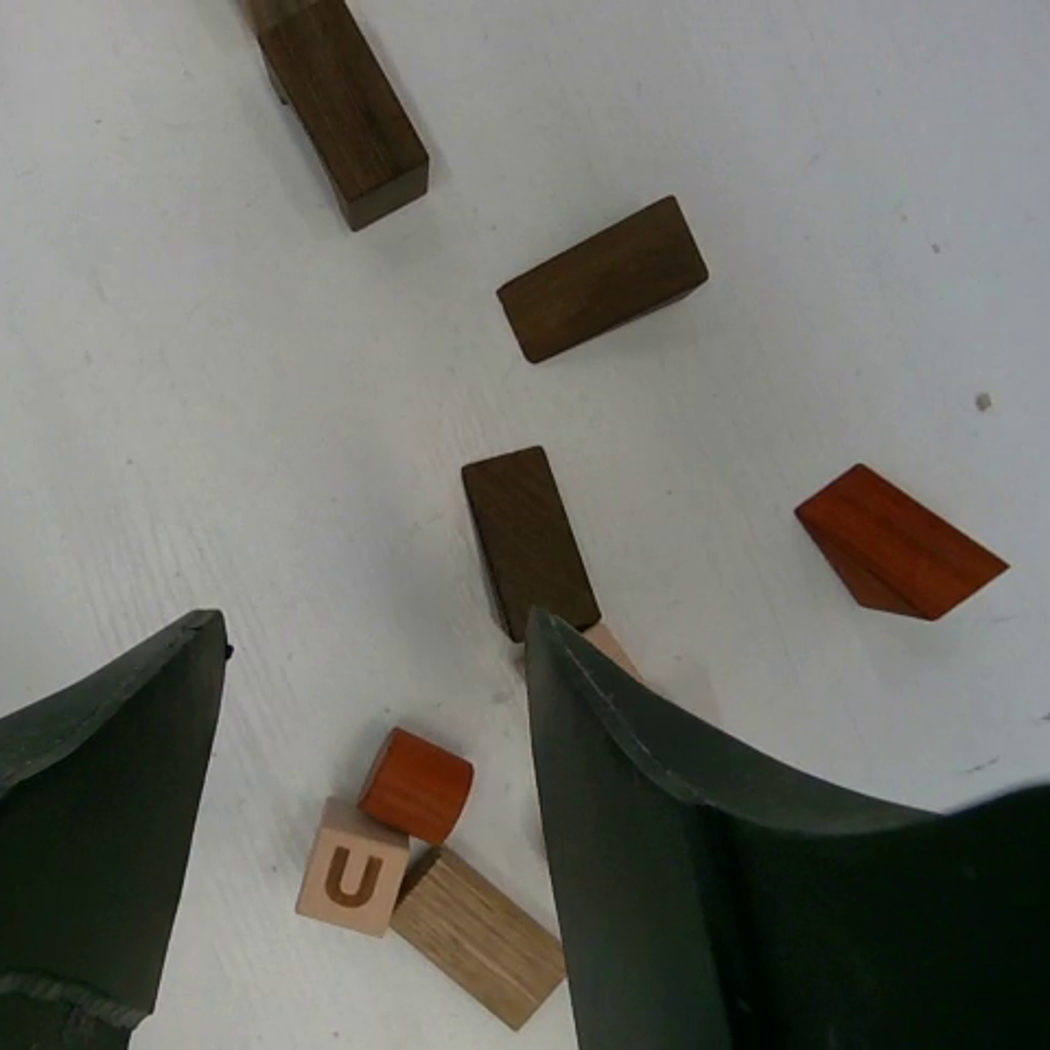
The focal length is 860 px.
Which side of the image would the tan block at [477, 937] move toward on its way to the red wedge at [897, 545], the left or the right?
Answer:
right
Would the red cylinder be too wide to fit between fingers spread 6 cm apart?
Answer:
nope
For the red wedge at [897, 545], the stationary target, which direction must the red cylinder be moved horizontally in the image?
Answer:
right
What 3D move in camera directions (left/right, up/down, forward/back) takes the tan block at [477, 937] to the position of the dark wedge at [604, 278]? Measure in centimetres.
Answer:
right 4.1 cm, up 21.8 cm, back 0.3 cm
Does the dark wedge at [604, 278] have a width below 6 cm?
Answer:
yep
